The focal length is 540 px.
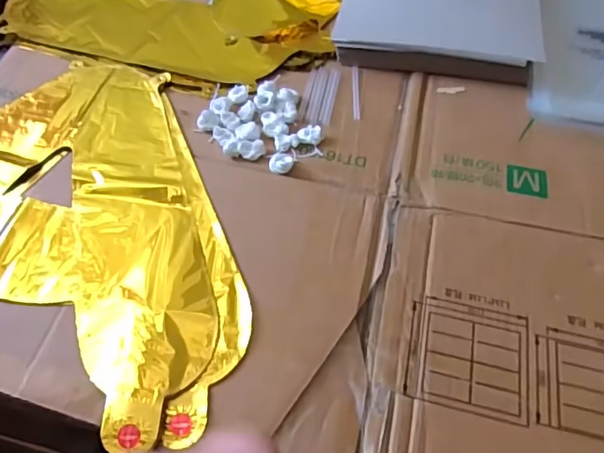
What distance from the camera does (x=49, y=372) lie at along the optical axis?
0.39 metres

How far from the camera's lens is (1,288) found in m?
0.42

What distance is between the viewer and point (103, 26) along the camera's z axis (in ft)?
2.08

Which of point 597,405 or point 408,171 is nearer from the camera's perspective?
point 597,405

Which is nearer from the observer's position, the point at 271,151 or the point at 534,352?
the point at 534,352

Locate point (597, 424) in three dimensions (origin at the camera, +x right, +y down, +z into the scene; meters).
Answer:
(0.195, 0.131, 0.390)

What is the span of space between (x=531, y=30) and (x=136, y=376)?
1.706 feet

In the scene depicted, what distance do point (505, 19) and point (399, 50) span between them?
0.12m

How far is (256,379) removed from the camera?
0.39 m

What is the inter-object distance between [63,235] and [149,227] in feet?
0.25

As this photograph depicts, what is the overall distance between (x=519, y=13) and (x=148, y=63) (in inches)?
16.20

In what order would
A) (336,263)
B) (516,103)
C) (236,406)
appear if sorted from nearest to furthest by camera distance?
1. (236,406)
2. (336,263)
3. (516,103)

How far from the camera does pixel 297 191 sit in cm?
49.2

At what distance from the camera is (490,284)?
0.44 metres

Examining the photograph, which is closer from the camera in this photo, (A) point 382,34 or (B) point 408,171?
(B) point 408,171

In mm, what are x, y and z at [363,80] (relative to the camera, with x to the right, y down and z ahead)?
(65, -158, 583)

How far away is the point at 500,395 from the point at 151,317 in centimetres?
25.8

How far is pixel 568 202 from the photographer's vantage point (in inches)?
19.32

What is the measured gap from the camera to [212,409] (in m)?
0.38

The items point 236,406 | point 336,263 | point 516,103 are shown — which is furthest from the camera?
point 516,103

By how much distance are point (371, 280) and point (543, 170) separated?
199 millimetres

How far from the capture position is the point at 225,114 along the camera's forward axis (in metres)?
0.53

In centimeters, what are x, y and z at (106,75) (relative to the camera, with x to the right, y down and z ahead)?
(-22.0, -17.0, 57.6)
